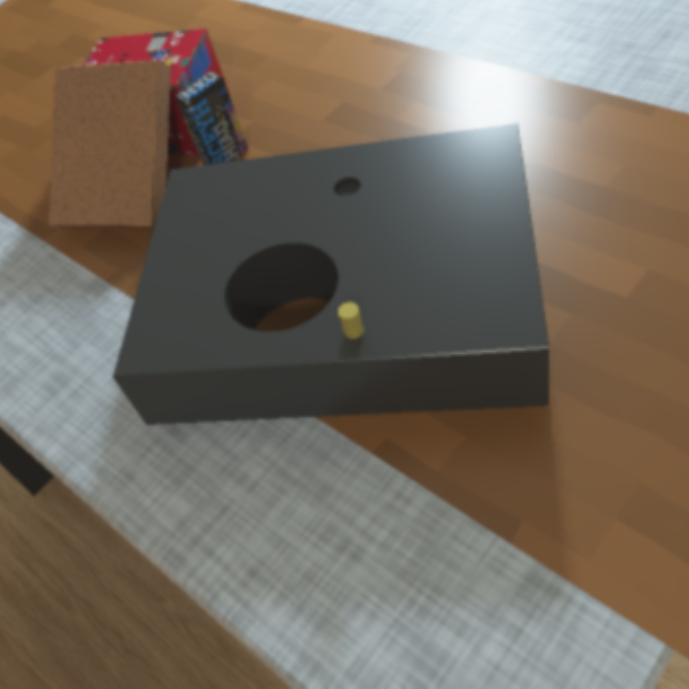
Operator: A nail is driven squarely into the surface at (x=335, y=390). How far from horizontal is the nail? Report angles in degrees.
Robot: 0 deg
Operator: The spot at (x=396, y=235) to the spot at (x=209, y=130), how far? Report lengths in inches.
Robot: 6 inches
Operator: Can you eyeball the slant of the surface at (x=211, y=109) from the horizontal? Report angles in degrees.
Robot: 90 deg
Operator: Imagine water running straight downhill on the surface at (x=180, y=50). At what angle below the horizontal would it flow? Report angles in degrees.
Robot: 1 deg
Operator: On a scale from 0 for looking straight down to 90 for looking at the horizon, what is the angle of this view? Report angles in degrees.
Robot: 39 deg
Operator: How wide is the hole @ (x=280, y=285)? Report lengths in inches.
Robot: 2 inches
